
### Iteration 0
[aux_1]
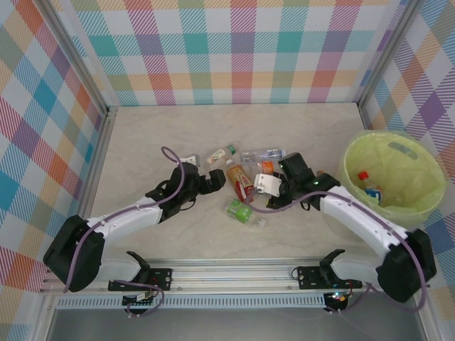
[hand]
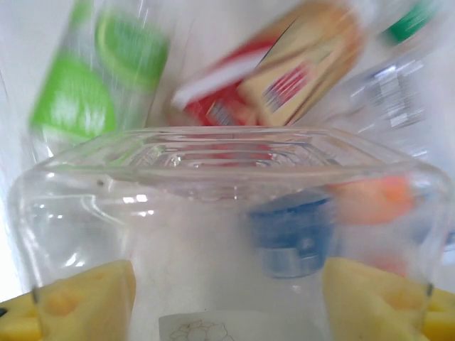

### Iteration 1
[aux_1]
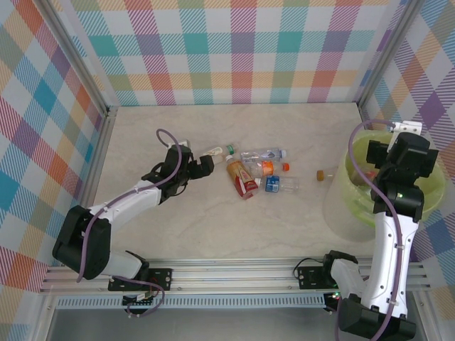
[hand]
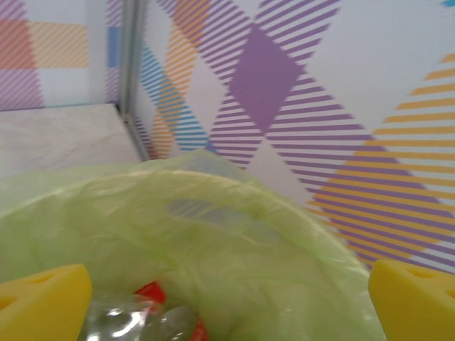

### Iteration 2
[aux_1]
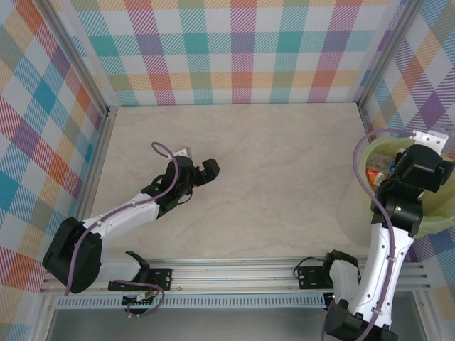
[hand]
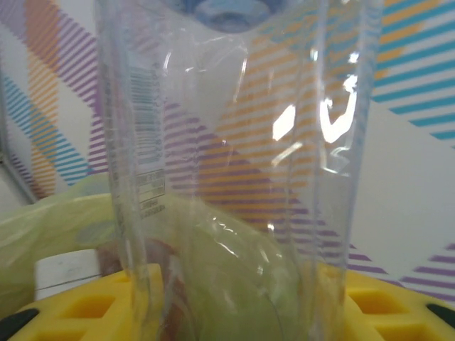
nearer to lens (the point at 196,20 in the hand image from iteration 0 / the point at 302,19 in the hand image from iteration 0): The point at 302,19 in the hand image from iteration 0
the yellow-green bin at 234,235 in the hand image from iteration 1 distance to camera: 21.8 cm
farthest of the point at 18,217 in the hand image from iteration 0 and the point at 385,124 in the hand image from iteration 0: The point at 385,124 in the hand image from iteration 0
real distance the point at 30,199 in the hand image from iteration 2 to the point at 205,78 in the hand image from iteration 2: 48.5 cm
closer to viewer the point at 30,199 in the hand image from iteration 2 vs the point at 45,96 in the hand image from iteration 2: The point at 45,96 in the hand image from iteration 2
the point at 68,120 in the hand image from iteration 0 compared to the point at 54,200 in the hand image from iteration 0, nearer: The point at 68,120 in the hand image from iteration 0
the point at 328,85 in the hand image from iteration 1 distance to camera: 24.1 cm
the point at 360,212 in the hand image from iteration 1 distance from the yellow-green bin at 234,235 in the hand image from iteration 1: 11.3 cm
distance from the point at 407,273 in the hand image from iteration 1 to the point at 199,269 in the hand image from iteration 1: 20.4 cm
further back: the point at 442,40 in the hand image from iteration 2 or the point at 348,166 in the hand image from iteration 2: The point at 348,166 in the hand image from iteration 2
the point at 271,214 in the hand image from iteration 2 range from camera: 21.8 cm
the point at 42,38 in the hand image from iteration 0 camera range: 19.2 cm
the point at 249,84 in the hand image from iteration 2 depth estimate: 21.7 cm
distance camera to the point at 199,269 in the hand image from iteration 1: 25.6 cm
